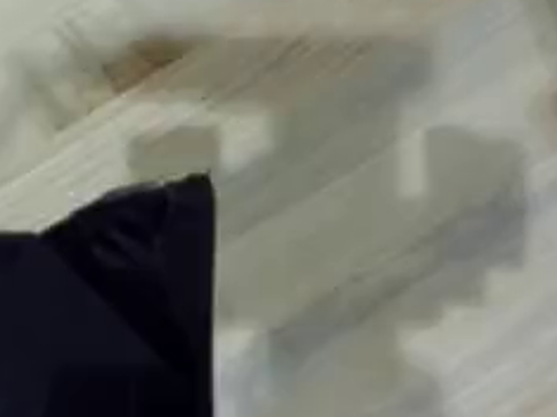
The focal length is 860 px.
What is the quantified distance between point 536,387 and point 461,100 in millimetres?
147

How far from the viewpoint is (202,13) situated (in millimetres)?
418

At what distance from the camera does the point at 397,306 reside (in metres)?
0.44

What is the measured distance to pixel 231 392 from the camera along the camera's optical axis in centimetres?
43.5

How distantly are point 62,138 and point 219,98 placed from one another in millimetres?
80

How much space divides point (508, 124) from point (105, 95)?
0.655ft

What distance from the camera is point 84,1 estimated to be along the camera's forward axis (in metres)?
0.41

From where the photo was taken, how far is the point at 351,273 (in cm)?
43.5

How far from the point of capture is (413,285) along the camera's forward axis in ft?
1.44

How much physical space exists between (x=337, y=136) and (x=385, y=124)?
24 millimetres

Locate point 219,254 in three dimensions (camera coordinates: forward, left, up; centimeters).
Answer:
(42.9, 3.0, -2.2)

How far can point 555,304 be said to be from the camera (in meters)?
0.44

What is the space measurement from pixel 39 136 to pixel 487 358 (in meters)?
0.25

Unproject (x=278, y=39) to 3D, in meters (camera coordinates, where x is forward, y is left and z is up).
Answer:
(0.422, 0.000, 0.084)

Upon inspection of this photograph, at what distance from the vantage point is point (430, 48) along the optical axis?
428 mm

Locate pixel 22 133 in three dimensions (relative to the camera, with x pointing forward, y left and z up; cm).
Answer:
(41.7, 12.7, 3.7)

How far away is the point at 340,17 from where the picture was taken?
424 mm

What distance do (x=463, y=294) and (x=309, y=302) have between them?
76 mm
